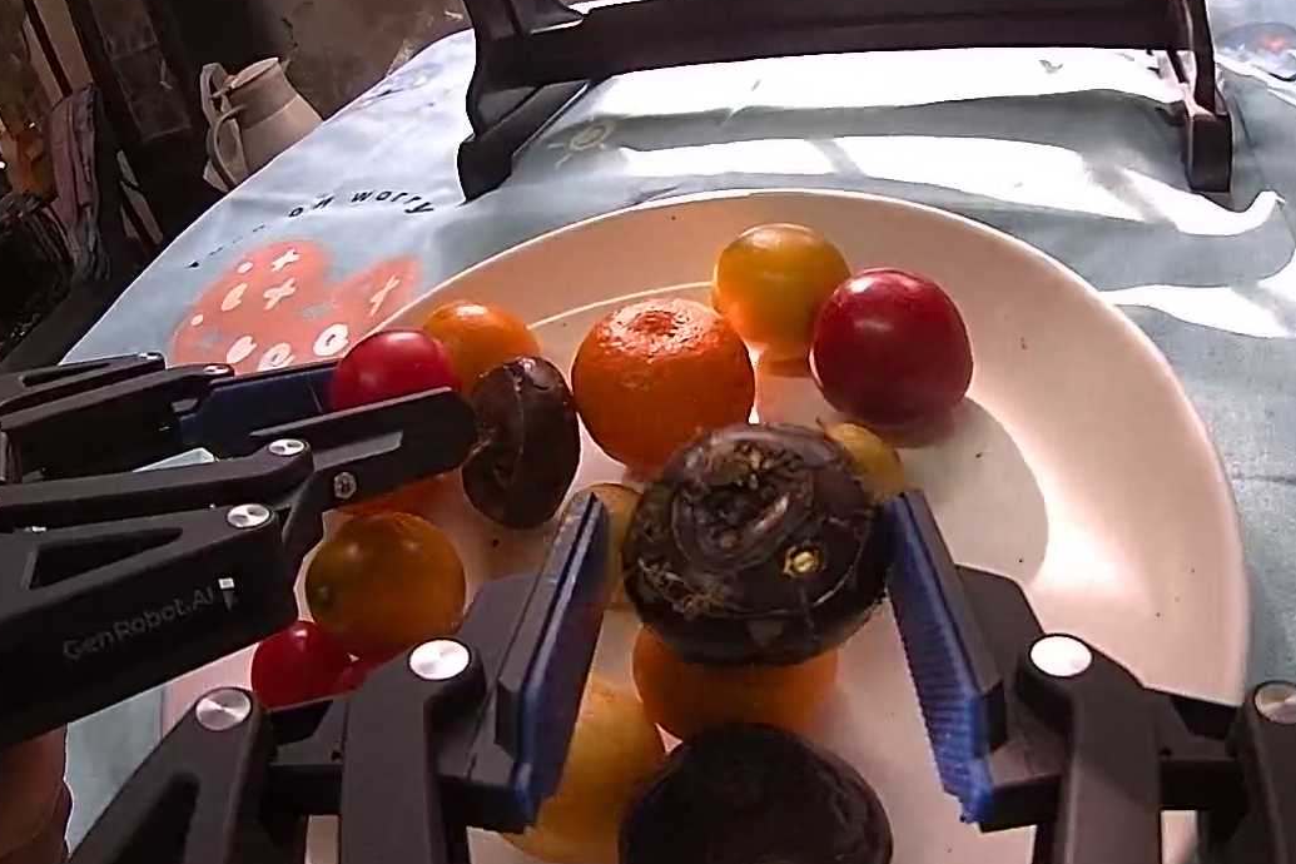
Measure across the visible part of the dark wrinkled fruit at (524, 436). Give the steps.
True size ≈ 4.3 cm
Endpoints: (513, 527), (534, 358)
Size in the image = √((534 − 513)² + (527 − 358)²) = 170 px
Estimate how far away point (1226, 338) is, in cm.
19.4
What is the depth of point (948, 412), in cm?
19.1
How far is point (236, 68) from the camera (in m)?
1.236
